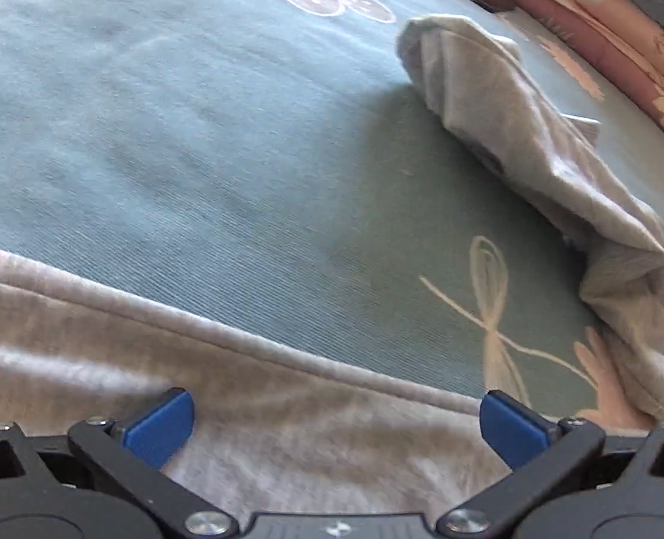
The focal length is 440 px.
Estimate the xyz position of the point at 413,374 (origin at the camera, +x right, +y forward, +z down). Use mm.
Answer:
(35, 187, 46)

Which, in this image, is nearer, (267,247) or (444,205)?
(267,247)

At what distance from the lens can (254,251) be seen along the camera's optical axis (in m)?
0.189

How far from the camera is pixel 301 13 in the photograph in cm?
32.4

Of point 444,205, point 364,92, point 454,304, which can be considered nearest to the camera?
point 454,304

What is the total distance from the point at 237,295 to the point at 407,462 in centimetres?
9.5

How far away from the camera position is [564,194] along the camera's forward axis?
0.226 m

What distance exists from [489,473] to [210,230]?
0.528 feet

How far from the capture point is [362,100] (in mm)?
280

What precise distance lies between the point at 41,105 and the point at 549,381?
1.037ft

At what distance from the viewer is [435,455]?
0.163m

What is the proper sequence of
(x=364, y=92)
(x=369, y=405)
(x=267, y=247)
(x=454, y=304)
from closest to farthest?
(x=369, y=405), (x=267, y=247), (x=454, y=304), (x=364, y=92)

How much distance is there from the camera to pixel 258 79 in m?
0.253

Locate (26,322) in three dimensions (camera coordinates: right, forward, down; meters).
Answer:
(-0.110, 0.130, 0.017)

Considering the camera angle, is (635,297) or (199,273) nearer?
(199,273)

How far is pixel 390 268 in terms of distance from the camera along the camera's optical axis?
0.212 meters

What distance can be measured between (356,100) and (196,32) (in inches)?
4.74

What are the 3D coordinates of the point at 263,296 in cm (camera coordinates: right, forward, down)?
(-2.8, 17.9, 1.1)

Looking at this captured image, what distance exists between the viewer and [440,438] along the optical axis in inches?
6.50

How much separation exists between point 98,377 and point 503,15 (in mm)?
765

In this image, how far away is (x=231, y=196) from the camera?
0.199m

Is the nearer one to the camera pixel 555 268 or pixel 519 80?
pixel 519 80

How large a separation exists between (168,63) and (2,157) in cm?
11.5
